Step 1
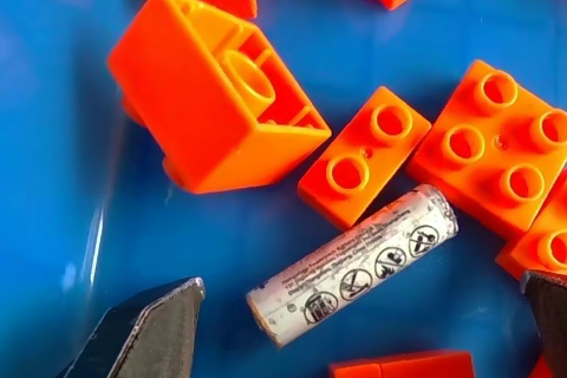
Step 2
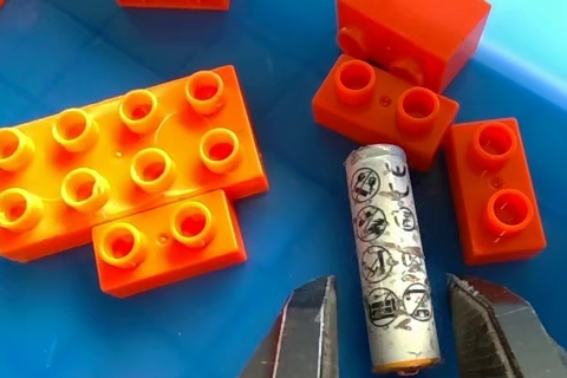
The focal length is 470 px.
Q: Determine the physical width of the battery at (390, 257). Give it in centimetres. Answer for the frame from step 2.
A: approx. 1.4 centimeters
